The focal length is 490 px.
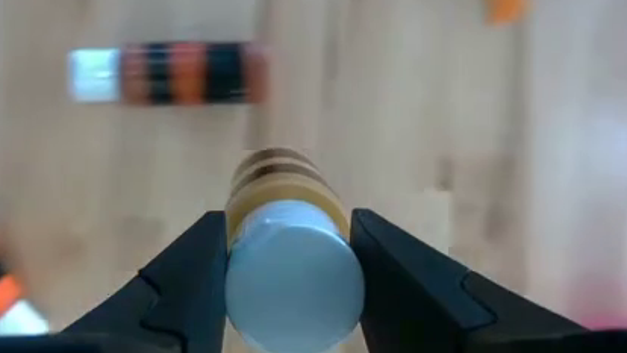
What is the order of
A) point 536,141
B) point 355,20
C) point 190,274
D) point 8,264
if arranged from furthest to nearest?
1. point 536,141
2. point 355,20
3. point 8,264
4. point 190,274

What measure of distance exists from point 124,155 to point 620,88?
32.2 cm

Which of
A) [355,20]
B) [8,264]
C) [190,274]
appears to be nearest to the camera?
[190,274]

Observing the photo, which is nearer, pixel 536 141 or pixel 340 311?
pixel 340 311

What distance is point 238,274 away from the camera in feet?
0.289

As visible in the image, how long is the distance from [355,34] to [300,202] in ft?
0.691

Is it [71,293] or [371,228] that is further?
[71,293]

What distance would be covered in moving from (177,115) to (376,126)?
0.119m

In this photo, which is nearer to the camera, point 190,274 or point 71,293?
point 190,274

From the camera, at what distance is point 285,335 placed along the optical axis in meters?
0.091

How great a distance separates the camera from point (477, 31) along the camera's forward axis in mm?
316

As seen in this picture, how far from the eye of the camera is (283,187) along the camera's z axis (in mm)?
111

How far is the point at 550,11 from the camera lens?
0.329 meters

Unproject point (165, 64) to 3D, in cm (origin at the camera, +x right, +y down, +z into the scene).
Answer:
(-7.4, -5.6, 23.6)

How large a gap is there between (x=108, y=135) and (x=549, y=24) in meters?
0.282

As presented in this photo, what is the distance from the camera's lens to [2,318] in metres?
0.240

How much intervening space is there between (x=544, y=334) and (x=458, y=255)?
27.6cm

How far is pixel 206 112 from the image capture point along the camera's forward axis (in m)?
0.275

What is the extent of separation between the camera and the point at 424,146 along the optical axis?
314mm

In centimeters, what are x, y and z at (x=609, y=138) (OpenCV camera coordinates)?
(19.5, -2.6, 35.0)

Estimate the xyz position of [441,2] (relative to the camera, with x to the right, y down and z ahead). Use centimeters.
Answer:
(7.8, -10.7, 30.8)

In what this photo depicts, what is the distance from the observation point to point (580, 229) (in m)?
0.351

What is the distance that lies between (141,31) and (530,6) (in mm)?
243
